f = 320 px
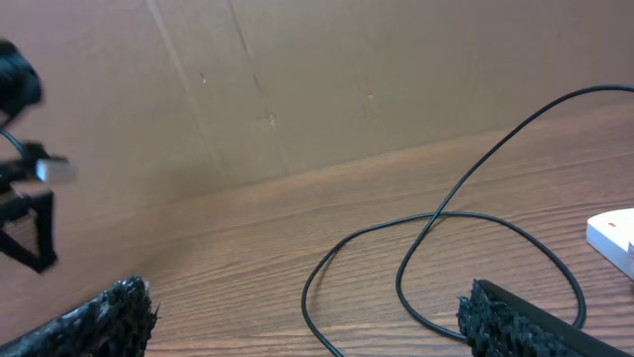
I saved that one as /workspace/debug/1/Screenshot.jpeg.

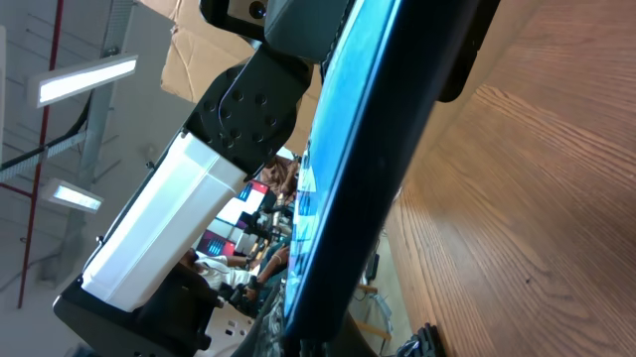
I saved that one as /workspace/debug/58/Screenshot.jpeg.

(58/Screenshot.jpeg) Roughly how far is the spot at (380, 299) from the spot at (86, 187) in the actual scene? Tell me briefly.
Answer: Around 3.286 m, point to point.
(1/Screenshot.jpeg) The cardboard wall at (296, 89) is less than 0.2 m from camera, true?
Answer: no
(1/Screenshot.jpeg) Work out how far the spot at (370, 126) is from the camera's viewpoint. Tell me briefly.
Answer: Roughly 0.595 m.
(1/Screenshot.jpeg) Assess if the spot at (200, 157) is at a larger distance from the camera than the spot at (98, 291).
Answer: yes
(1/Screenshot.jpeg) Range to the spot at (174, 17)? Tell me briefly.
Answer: Maybe 0.558 m.
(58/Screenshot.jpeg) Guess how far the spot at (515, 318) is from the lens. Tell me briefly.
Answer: Somewhere near 0.411 m.
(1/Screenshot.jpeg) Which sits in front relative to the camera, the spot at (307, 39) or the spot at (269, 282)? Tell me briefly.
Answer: The nearer one is the spot at (269, 282).
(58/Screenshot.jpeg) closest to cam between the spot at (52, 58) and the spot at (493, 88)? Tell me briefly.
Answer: That's the spot at (493, 88).
